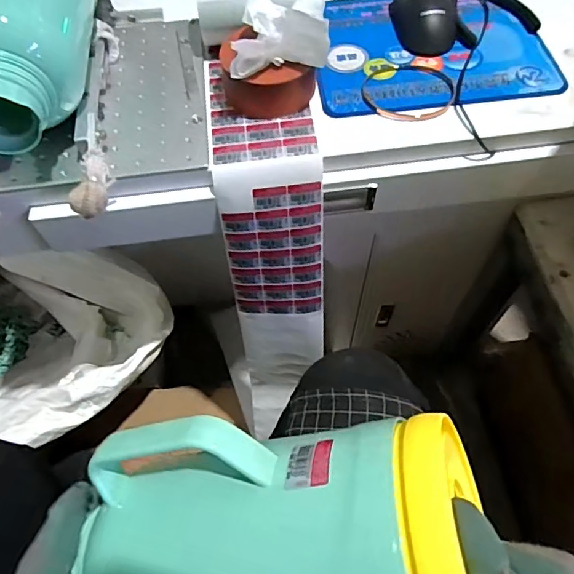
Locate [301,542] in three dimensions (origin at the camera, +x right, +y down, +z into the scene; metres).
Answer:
(0.007, 0.128, 0.255)

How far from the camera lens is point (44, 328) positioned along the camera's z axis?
111.5 cm

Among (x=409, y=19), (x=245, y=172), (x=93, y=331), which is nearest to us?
(x=245, y=172)

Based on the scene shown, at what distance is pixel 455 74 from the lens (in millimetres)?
534

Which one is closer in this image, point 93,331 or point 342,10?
point 342,10

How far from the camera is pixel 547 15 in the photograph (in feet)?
1.946

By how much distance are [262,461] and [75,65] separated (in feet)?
1.342

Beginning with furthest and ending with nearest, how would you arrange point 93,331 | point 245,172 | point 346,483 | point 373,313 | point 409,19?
point 93,331 → point 373,313 → point 409,19 → point 245,172 → point 346,483

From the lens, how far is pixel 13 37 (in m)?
0.421

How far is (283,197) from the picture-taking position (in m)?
0.510

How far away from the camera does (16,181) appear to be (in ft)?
1.574

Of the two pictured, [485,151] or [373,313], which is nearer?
[485,151]

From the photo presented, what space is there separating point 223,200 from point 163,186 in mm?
62

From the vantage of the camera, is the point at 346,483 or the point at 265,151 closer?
the point at 346,483

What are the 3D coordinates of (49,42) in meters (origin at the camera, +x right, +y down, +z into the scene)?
(-0.219, -0.226, 0.440)

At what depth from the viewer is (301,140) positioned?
0.499 m

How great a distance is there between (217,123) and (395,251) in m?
0.292

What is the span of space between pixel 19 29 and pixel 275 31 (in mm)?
230

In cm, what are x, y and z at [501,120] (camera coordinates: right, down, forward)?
(21.3, -16.7, 49.9)

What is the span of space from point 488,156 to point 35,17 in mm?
457

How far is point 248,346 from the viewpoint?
685 millimetres

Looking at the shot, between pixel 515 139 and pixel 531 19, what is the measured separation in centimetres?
18.7

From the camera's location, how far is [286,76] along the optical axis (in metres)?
0.489
